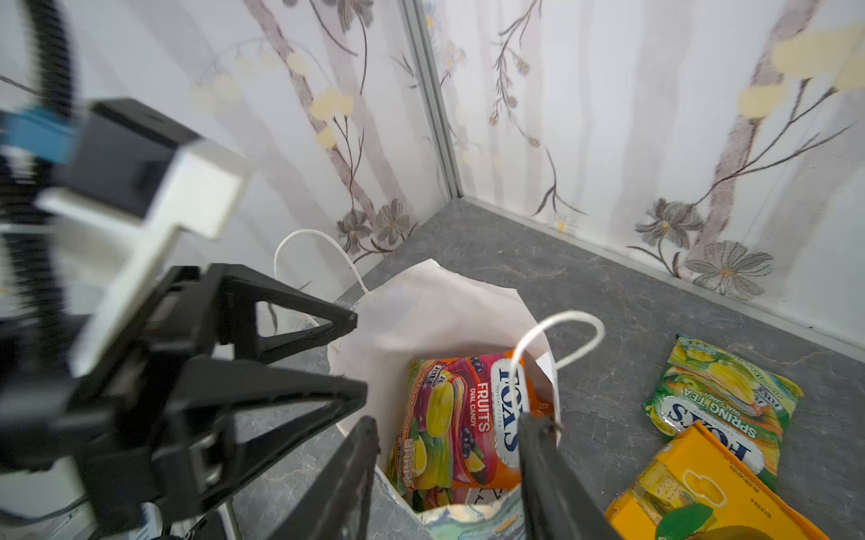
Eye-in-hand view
A mislabeled point sits on the green Spring Tea packet located at (720,402) although it was supposed to mark the red packet located at (468,421). Is the mistake an offset to the right or left?
Answer: right
Does the left side of the frame lie nearer to the green Spring Tea packet located at (720,402) than the right side does?
Answer: no
